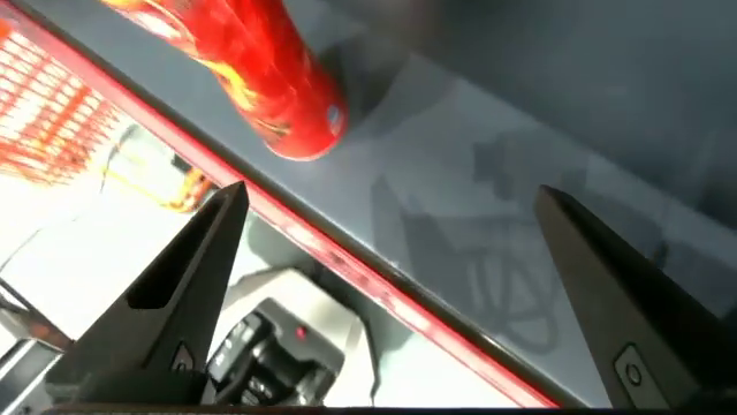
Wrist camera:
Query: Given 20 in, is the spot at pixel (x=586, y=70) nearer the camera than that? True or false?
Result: True
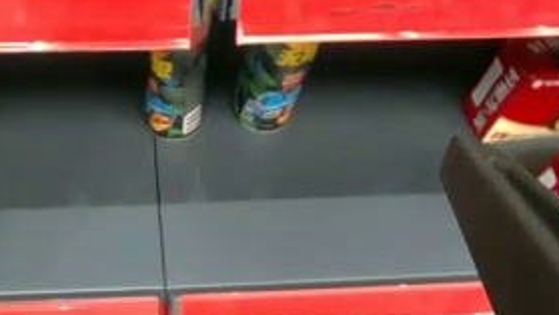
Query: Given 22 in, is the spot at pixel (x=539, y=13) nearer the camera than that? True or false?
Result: True
